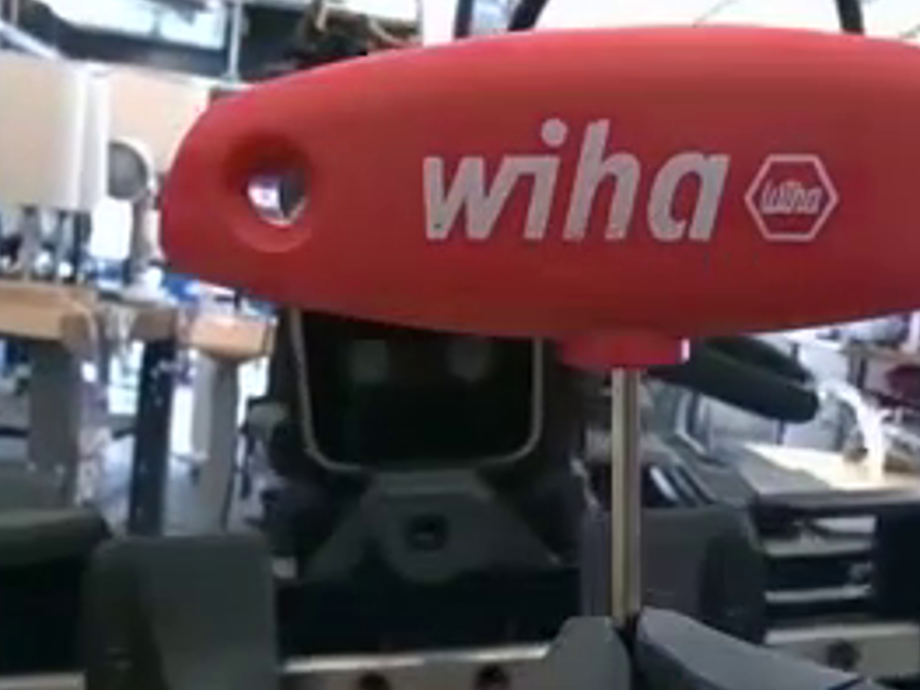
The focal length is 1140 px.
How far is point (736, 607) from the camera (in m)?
0.19
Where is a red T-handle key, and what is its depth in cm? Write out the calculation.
Location: (641, 166)
Opposite edges: (636, 30), (645, 331)
Span in the image = sqrt((645 - 636)^2 + (331 - 30)^2) = 301 px
Actual span: about 2.5 cm
Depth = focal length * actual span / span in the image = 1140 * 2.5 / 301 = 9.5 cm
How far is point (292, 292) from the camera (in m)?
0.10
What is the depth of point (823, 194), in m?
0.10
